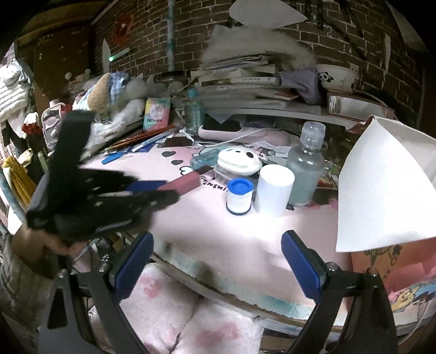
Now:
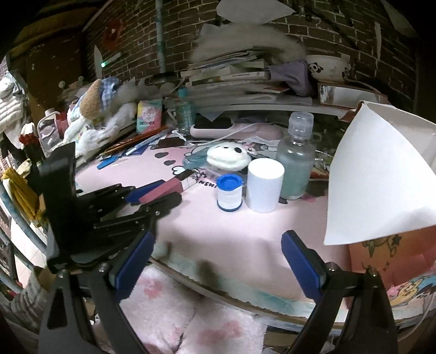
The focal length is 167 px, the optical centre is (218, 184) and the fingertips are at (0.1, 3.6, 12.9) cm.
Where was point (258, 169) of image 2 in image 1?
[270, 175]
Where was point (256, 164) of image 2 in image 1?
[267, 170]
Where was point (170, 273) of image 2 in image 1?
[173, 272]
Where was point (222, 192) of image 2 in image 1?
[233, 195]
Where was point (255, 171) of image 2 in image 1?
[266, 177]
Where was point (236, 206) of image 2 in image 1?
[245, 210]
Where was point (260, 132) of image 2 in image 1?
[268, 137]
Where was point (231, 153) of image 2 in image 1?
[243, 158]
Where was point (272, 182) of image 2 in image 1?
[282, 188]
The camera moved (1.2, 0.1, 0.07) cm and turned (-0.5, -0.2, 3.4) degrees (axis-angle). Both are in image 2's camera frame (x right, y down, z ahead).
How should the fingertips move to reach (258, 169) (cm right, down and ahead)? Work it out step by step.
Match in image 1: (270, 175)
Lens distortion: small
Without the rotation = (270, 175) rotated by (0.5, 0.2, -3.4) degrees = (270, 170)
Parallax in x = 270 - 258 = 12 px
Pixels from centre = 270 - 218 = 52 px
Depth = (focal length * move right - pixels from centre * move ahead) / parallax = (167 * 1.2 - 52 * 0.07) / 12 = (200.4 - 3.64) / 12 = 196.76 / 12 = 16.4 cm
Right of the camera: about 4.1 cm
Down from the camera: about -1.5 cm
Offset = (right, down, depth) - fingertips = (4.1, -1.5, 16.4) - (0.1, 3.6, 12.9) = (4.0, -5.1, 3.5) cm
If I closed now, would that point be between the fingertips? no
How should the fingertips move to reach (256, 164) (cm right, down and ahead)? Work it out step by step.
Match in image 1: (267, 170)
Lens distortion: too large to triangulate
Estimated depth: about 17.6 cm
Right of the camera = (x - centre x) * depth / focal length = (256 - 218) * 17.6 / 167 = 4.0 cm
Down from the camera = (y - centre y) * depth / focal length = (164 - 184) * 17.6 / 167 = -2.1 cm
Offset = (right, down, depth) - fingertips = (4.0, -2.1, 17.6) - (0.1, 3.6, 12.9) = (3.9, -5.7, 4.7) cm
If I closed now, would that point be between the fingertips? no
